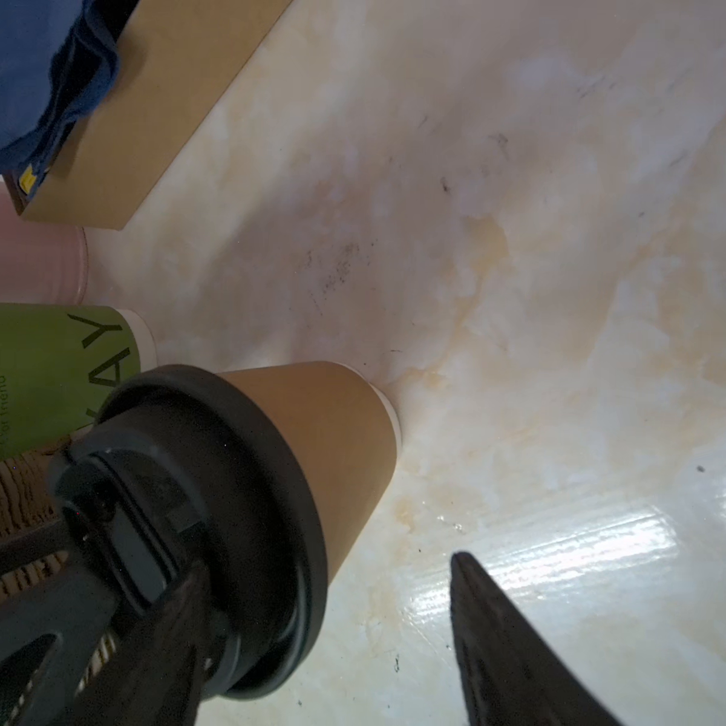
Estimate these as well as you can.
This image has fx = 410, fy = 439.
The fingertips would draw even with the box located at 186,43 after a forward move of 15cm.
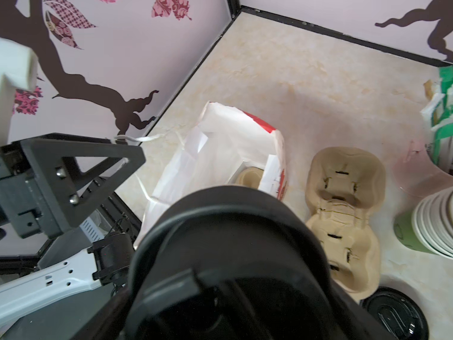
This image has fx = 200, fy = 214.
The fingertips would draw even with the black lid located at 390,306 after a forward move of 16cm.
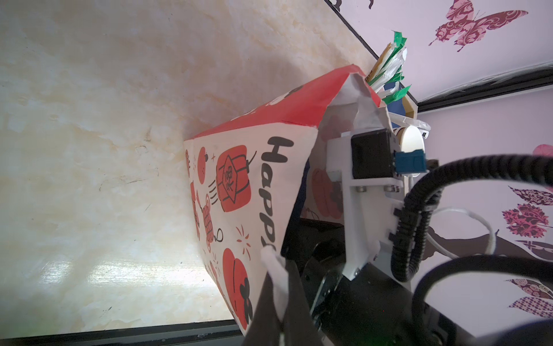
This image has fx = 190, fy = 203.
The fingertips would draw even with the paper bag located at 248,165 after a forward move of 4cm.
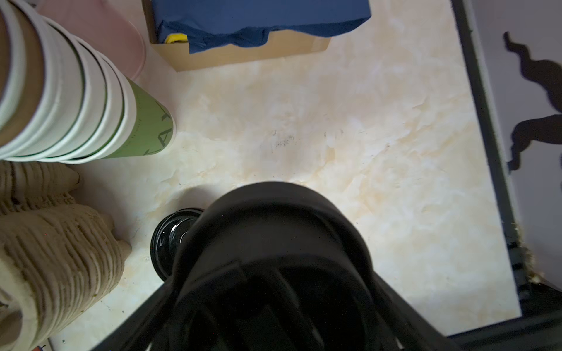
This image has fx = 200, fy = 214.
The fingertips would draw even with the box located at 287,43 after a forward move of 21cm.
